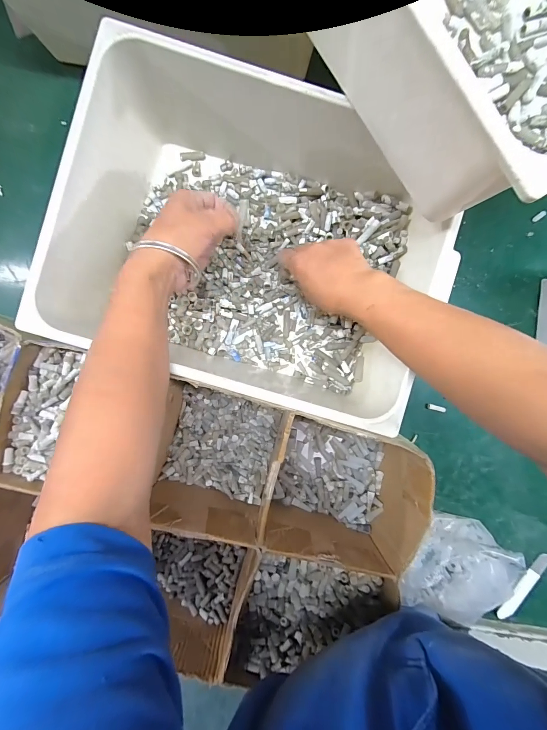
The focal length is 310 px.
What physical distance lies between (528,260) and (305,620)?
0.50 meters

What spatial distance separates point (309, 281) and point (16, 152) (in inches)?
15.75

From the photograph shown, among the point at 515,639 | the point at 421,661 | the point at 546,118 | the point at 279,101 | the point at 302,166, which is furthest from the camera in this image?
the point at 515,639

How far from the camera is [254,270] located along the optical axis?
39.0cm

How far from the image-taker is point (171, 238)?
0.26 meters

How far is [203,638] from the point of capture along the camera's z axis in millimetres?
325

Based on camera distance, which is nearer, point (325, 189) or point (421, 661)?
point (421, 661)

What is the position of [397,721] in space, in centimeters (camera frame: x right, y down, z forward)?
(6.9, 19.9, 17.6)

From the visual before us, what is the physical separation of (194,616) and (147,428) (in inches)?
10.03

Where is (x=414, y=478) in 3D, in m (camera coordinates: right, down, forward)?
(0.140, 0.113, 0.312)

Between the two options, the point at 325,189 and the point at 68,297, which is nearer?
the point at 68,297

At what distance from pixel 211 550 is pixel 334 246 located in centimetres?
36.1

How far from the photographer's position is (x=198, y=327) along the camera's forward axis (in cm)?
38.2

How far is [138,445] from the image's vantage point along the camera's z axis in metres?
0.22

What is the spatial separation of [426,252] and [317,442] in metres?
0.24

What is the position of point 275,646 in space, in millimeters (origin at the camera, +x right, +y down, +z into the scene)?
(2, 269, 301)

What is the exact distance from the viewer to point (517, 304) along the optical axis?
409 millimetres

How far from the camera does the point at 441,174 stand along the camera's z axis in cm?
22.9

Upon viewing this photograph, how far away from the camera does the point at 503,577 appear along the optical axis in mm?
398

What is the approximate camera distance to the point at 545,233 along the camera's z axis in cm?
41.1

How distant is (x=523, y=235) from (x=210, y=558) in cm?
56.1

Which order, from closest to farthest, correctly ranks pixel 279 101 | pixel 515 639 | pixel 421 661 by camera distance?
pixel 421 661 < pixel 279 101 < pixel 515 639

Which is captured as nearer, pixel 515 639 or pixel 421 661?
pixel 421 661
